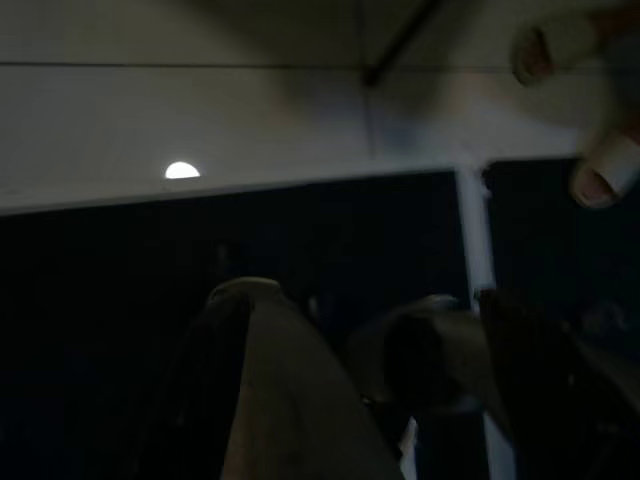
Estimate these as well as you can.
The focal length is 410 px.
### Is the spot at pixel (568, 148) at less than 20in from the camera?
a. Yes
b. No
b. No

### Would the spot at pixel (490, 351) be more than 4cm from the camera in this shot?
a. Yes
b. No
a. Yes

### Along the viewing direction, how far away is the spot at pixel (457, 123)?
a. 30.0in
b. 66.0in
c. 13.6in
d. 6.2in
a. 30.0in

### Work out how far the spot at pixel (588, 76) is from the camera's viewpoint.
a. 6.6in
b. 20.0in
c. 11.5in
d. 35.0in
d. 35.0in

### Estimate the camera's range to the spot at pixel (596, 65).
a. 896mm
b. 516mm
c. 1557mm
a. 896mm

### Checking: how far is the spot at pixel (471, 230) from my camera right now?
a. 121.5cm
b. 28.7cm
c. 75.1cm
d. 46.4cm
c. 75.1cm

